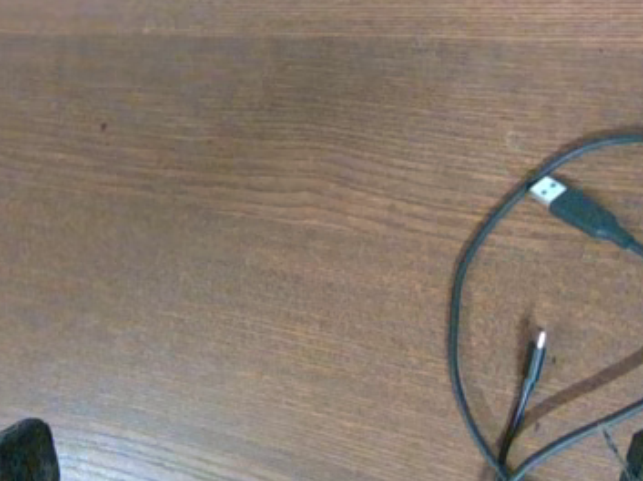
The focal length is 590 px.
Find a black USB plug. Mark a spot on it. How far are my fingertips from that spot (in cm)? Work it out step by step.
Where the fingertips would meet: pixel (343, 455), depth ≈ 9.5 cm
Black USB plug: pixel (571, 204), depth ≈ 27.0 cm
Ahead = object depth - fingertip depth = 27.0 - 9.5 = 17.5 cm
Right of the fingertips ≈ 10.4 cm
Down from the fingertips ≈ -5.0 cm
Straight-line distance = sqrt(ahead^2 + right^2 + down^2) = sqrt(17.5^2 + 10.4^2 + (-5.0)^2) = 21.0 cm
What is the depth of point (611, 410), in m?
0.254
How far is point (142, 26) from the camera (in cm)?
37.7
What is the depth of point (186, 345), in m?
0.324
